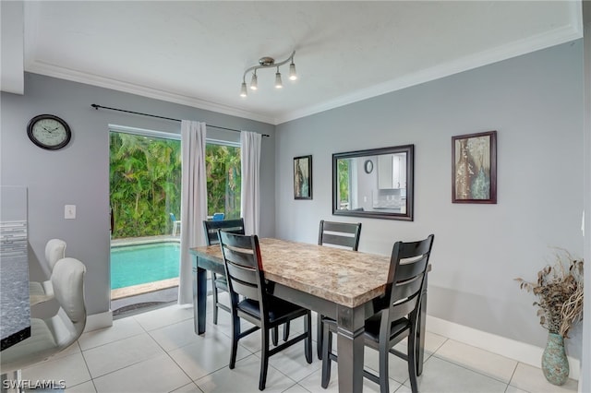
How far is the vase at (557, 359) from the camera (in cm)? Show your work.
Endpoints: (555, 333), (555, 385)
Real size ≈ 35.3 cm
Size in the image = 385 − 333 = 52 px
Focal length ≈ 290 px
Distance from the camera = focal length × real size ÷ size in the image = 290 × 35.3 ÷ 52 = 196.9 cm
